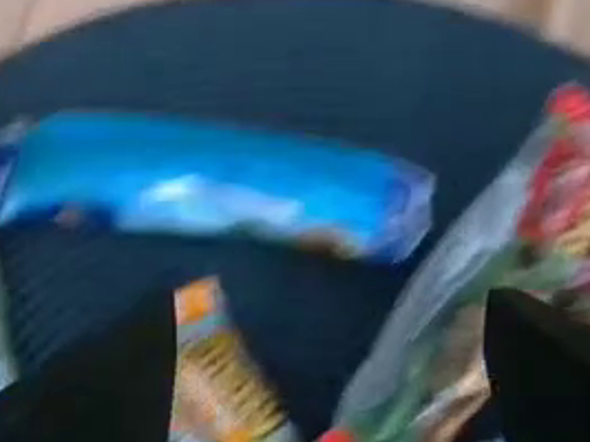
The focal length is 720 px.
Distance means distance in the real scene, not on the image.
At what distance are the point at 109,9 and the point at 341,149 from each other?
0.100 metres

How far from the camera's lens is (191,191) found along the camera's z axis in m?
0.207

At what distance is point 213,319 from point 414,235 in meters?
0.063

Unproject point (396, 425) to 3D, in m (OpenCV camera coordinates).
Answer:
(0.026, 0.052, 0.188)

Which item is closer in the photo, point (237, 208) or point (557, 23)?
point (237, 208)

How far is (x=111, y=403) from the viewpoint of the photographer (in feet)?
0.242

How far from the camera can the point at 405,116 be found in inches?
9.12

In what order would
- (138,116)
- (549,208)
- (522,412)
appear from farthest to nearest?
(138,116), (549,208), (522,412)

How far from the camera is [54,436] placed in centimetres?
6.2

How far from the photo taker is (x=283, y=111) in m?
0.233

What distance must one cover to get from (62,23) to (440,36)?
0.130 meters

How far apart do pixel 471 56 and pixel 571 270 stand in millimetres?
79

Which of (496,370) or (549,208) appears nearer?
(496,370)

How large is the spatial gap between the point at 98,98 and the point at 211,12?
0.049 meters

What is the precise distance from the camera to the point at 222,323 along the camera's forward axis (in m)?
0.211

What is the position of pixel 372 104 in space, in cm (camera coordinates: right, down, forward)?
(2.5, -3.8, 23.3)

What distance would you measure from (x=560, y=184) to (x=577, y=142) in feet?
0.044

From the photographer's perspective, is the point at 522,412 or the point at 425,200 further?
the point at 425,200

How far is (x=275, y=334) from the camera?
8.50 inches

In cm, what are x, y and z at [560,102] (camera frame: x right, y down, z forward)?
(7.6, -3.4, 20.9)

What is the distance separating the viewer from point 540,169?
0.206 meters

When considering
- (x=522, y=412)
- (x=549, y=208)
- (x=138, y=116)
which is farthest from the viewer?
(x=138, y=116)

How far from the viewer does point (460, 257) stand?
206mm
